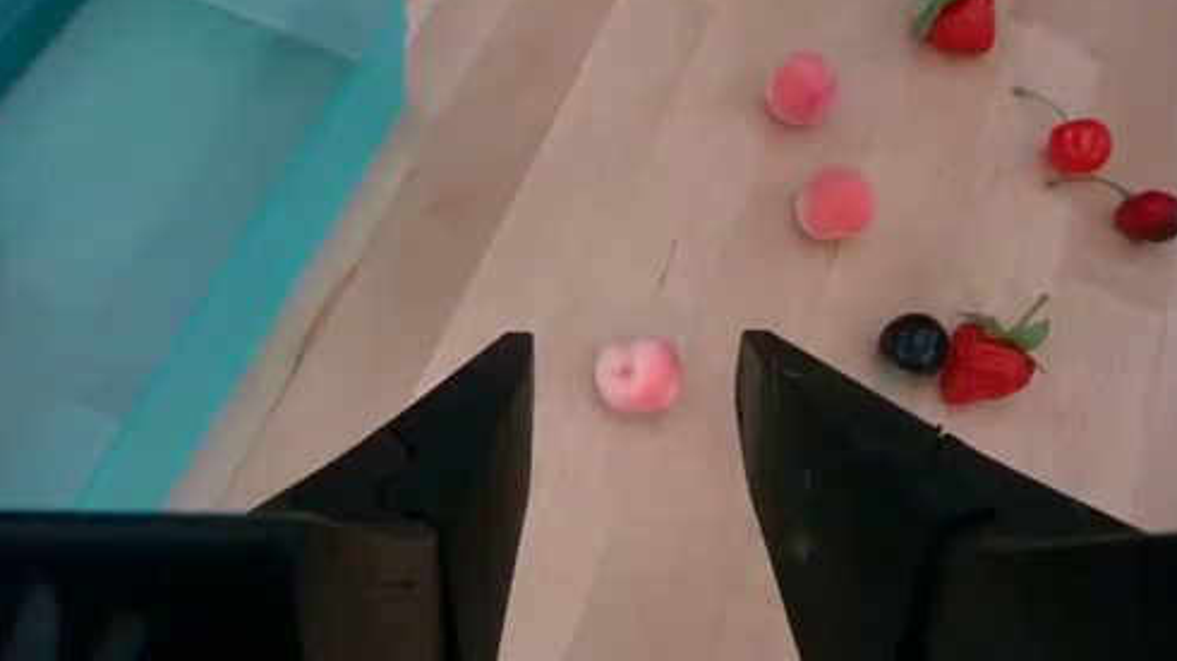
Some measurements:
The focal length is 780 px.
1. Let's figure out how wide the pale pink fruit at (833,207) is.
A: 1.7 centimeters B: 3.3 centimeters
B
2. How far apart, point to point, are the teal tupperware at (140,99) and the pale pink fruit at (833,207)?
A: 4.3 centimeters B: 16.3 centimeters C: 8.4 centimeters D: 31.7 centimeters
D
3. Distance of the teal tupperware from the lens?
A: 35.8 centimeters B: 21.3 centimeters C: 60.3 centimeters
A
